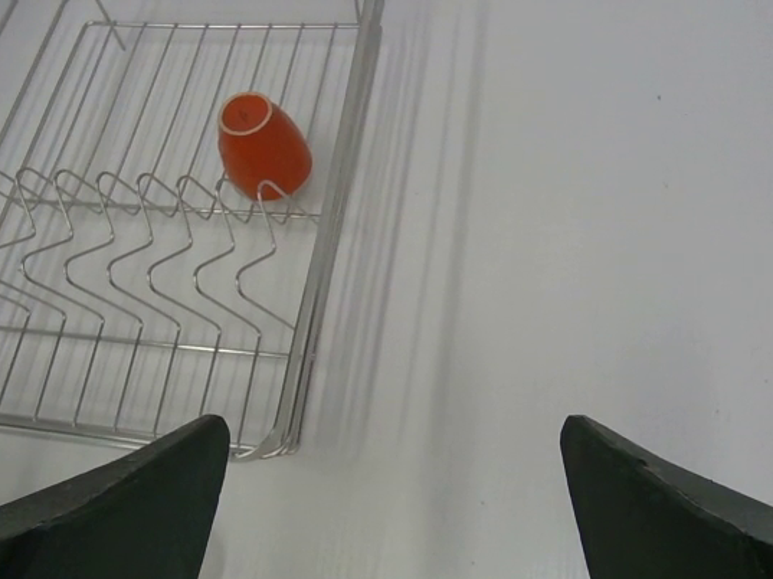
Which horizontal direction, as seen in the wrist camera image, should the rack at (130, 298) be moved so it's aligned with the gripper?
Right
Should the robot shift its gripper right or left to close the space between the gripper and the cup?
Left
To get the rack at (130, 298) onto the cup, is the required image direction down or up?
Up
